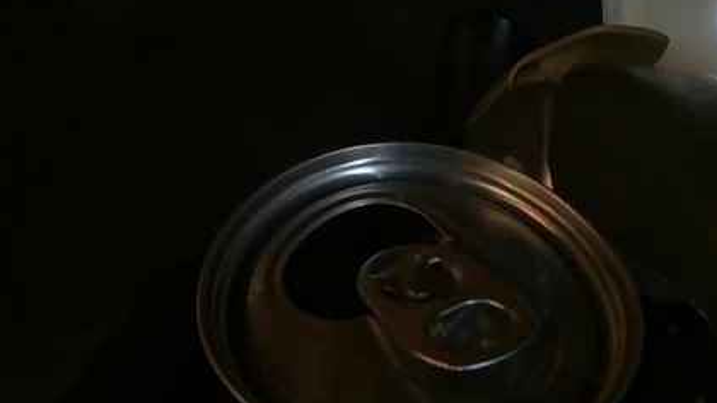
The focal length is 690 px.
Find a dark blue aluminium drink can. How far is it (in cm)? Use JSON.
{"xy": [419, 323], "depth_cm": 7.5}
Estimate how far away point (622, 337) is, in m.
0.073
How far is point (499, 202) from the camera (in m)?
0.087
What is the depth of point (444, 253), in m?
0.082
